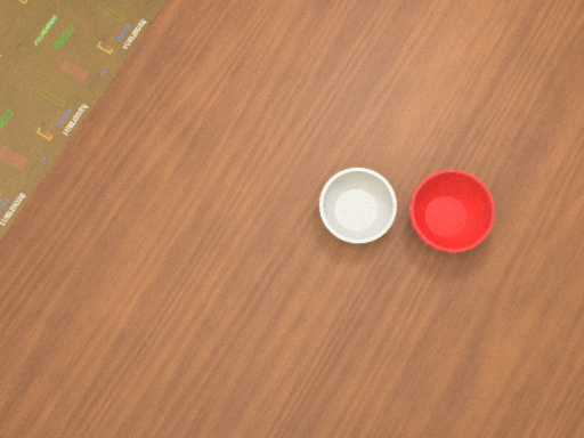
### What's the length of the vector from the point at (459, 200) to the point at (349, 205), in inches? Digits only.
5

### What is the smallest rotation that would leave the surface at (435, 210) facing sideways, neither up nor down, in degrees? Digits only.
90

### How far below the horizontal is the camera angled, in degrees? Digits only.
79

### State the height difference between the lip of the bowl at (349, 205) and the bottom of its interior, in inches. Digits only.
1

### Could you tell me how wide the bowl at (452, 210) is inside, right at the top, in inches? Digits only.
4

